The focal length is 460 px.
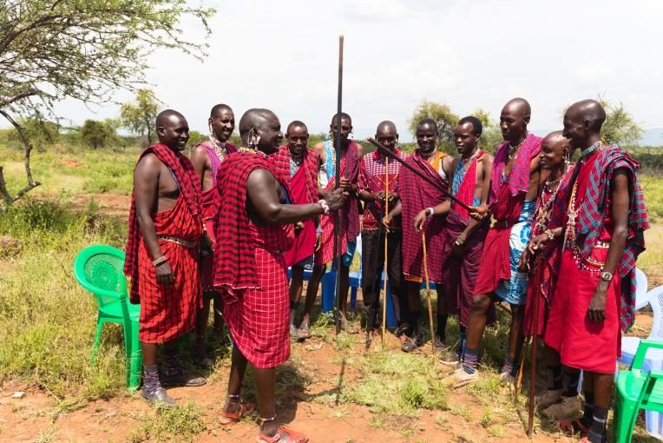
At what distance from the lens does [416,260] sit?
14.2ft

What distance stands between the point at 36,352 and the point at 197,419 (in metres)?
1.48

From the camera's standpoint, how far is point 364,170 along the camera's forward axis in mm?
4680

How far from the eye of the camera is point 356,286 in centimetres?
526

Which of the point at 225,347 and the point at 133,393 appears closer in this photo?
the point at 133,393

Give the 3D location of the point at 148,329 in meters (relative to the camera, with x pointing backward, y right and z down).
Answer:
(-3.17, -1.25, 0.74)

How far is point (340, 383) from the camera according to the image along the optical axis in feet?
12.1

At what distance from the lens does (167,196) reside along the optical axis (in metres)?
3.19

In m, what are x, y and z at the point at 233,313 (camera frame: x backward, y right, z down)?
(-2.84, -0.60, 0.56)

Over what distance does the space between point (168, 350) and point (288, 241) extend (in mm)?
1481

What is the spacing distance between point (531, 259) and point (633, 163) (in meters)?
1.01

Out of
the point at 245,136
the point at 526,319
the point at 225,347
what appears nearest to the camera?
the point at 245,136

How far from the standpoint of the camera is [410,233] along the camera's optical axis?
439cm

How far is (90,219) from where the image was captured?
802 centimetres

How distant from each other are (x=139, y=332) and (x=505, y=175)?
2876 millimetres

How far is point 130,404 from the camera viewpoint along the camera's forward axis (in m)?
3.22

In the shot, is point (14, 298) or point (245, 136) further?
point (14, 298)

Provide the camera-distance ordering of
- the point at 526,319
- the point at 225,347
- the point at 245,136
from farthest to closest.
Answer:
the point at 225,347, the point at 526,319, the point at 245,136

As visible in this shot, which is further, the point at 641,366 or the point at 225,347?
the point at 225,347

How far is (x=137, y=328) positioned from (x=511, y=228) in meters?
2.89

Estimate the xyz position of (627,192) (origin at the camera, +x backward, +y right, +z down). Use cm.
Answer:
(-254, 162, -16)

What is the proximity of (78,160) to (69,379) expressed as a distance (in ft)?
70.4

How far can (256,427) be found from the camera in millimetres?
3027
